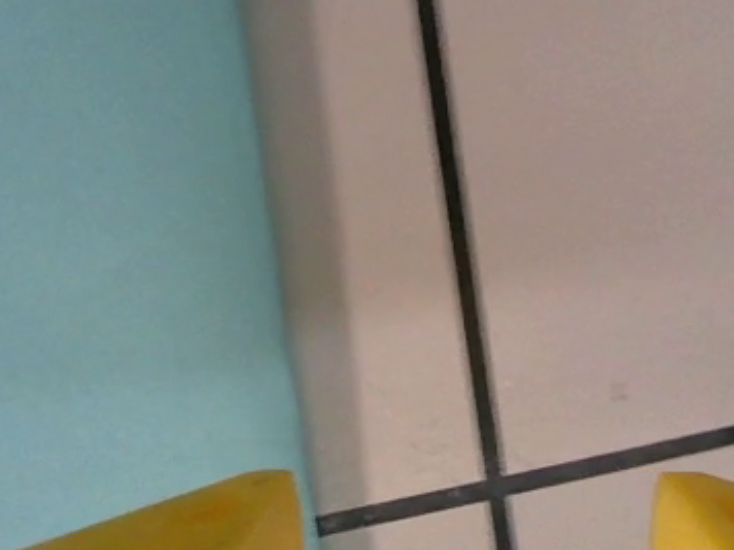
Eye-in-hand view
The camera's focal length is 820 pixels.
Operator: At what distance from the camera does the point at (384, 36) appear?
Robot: About 5.1 inches from the camera.
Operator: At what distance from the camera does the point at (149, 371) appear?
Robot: About 5.5 inches from the camera.
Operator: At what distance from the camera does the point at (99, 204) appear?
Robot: About 5.2 inches from the camera.
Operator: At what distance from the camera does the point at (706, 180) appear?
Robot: About 5.4 inches from the camera.
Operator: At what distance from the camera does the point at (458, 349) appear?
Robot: About 5.6 inches from the camera.
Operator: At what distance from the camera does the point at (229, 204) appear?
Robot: About 5.3 inches from the camera.
